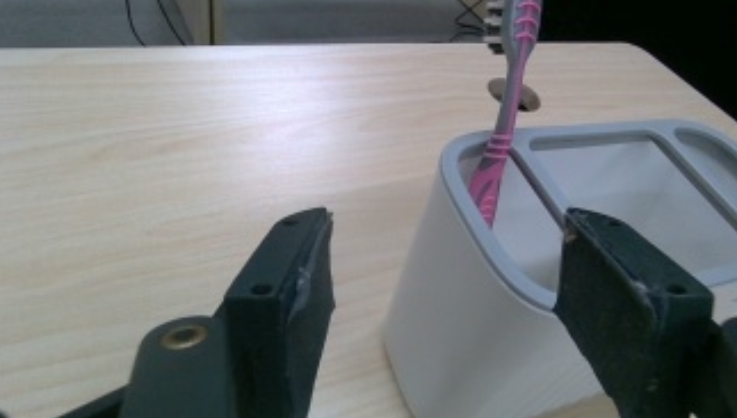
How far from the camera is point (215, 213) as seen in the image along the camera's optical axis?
0.272m

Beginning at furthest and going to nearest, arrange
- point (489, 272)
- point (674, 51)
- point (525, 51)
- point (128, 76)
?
point (674, 51) → point (128, 76) → point (525, 51) → point (489, 272)

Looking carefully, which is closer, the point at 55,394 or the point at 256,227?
the point at 55,394

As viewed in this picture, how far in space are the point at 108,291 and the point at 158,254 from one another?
2.8 centimetres

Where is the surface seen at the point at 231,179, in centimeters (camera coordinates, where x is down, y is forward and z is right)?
(-1.7, 29.2, -7.9)

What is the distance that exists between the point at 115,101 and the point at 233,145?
7.9 cm

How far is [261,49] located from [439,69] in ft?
0.489

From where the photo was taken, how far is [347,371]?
226 millimetres

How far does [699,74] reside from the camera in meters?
0.975

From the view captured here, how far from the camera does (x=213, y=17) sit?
4.681ft

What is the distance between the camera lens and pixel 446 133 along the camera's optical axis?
36.6 cm

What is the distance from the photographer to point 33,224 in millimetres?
247

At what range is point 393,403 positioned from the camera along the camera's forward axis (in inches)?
8.62

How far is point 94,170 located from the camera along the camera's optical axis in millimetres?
278

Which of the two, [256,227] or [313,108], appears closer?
[256,227]

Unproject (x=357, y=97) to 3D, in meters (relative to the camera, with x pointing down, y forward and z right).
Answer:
(-0.084, 0.374, -0.008)

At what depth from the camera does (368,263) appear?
27.0 cm

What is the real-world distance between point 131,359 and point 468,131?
0.269 m

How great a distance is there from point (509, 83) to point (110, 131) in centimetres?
24.0

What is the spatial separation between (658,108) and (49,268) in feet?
1.659

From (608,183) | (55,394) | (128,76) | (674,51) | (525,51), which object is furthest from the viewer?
(674,51)

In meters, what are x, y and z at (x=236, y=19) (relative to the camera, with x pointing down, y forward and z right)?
(-0.604, 1.613, -0.419)

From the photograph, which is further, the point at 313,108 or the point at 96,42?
the point at 96,42
